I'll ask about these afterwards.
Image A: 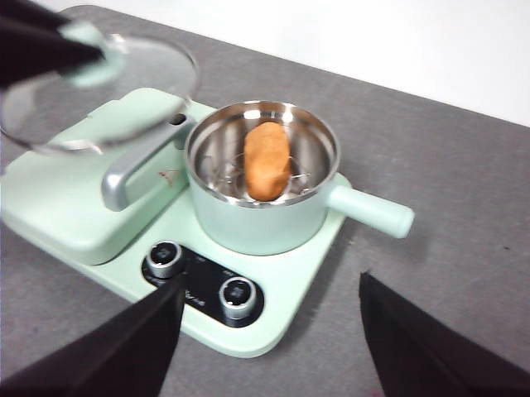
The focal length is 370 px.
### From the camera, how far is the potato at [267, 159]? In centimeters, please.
37.0 cm

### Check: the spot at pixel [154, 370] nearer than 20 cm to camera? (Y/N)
Y

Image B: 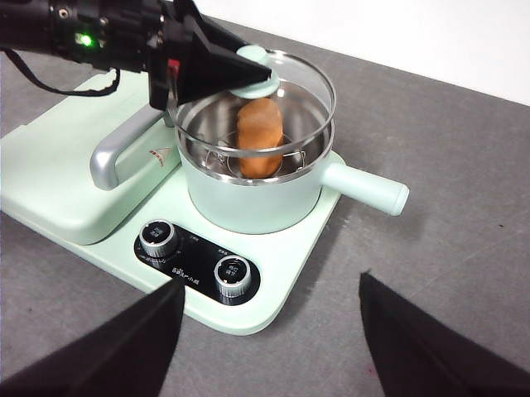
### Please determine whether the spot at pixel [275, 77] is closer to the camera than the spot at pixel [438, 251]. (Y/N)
Y

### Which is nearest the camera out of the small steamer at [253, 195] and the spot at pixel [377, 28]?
the small steamer at [253, 195]

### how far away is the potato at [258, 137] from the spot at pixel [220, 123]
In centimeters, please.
5.3 cm

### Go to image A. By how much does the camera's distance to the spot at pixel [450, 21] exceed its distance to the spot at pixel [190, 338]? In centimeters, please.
21.7 cm

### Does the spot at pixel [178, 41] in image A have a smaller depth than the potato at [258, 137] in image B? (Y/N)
N

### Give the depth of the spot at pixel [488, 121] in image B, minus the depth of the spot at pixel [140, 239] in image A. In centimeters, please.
20.5 cm

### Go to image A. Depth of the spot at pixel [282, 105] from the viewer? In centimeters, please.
40.9 cm

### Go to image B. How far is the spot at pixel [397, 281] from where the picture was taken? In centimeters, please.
42.1 cm

